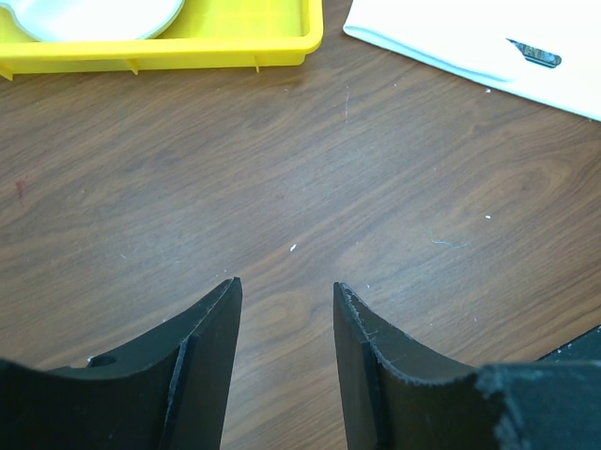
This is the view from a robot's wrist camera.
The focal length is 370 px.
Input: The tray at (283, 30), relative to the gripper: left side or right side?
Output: left
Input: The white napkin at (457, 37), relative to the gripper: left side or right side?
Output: right
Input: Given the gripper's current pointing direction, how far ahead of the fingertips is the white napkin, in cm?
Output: approx. 33.2 cm
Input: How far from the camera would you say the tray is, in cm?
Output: approx. 39.1 cm
